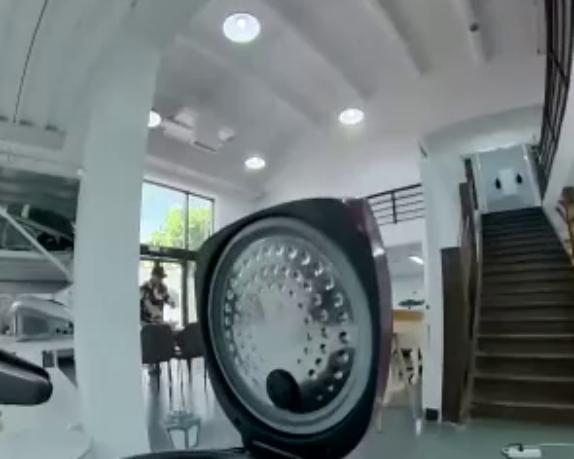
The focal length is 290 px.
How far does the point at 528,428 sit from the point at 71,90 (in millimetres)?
4153

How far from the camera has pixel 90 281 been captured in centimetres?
109.7

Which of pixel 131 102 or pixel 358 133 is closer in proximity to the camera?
pixel 131 102

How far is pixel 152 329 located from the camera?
2.73 m

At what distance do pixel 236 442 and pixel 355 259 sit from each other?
91.11 inches

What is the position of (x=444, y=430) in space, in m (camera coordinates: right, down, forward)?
(1.108, 1.305, 1.534)

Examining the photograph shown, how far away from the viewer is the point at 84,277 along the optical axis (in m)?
1.09

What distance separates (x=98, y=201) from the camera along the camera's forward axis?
1213mm

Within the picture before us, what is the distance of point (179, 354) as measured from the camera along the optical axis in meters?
2.96

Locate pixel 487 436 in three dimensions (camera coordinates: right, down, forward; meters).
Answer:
(1.323, 1.236, 1.342)

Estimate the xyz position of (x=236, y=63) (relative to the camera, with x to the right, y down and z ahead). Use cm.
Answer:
(-88.4, -304.5, 528.1)

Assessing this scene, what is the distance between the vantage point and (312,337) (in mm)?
266

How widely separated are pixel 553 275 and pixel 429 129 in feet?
13.33

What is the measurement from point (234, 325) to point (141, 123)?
1.42m

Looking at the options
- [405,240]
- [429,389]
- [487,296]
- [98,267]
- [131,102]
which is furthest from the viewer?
[405,240]

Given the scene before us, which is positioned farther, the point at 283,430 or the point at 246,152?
the point at 246,152

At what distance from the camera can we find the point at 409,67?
5.63 metres

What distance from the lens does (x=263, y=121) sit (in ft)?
22.40

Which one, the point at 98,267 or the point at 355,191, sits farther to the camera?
the point at 355,191

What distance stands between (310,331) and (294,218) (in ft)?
0.36

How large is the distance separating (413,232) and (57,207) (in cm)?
580.1

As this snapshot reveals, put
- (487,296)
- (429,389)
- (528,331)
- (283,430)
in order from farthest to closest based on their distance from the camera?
(487,296), (528,331), (429,389), (283,430)

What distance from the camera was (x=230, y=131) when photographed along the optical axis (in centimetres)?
683.8
